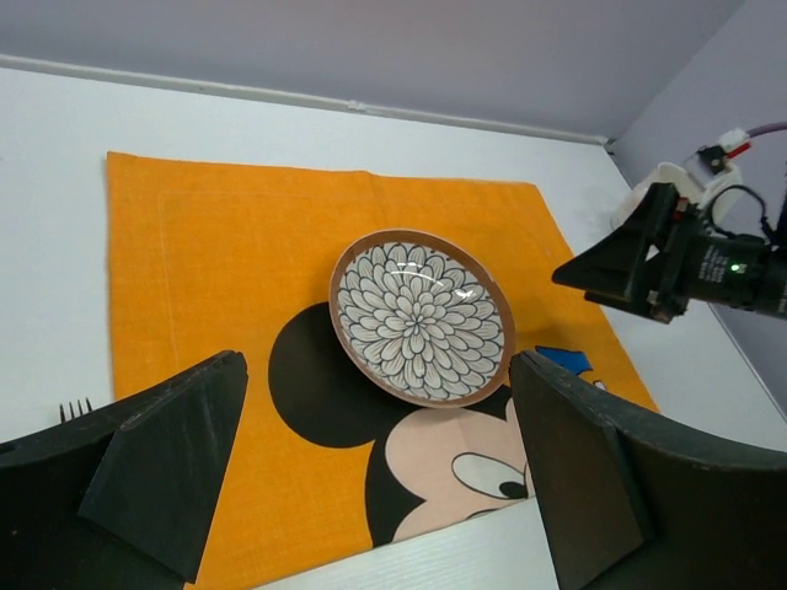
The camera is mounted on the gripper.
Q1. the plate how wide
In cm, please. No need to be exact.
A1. 20

